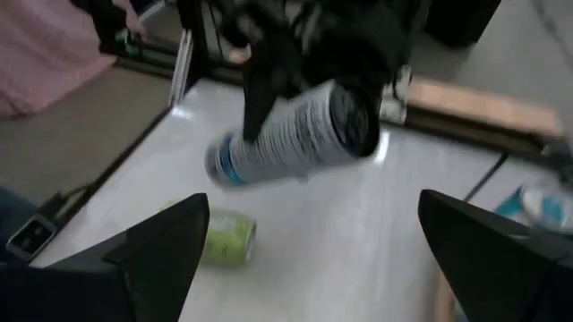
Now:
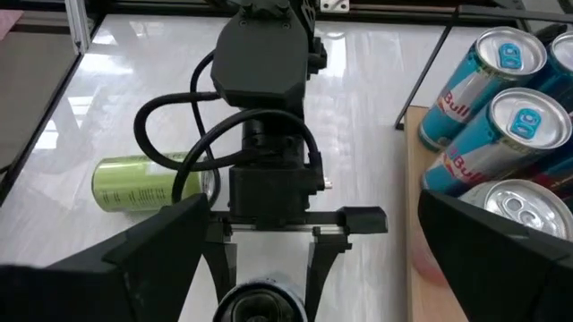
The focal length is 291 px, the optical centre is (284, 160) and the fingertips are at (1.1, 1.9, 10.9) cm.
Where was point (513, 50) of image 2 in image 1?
[557, 207]
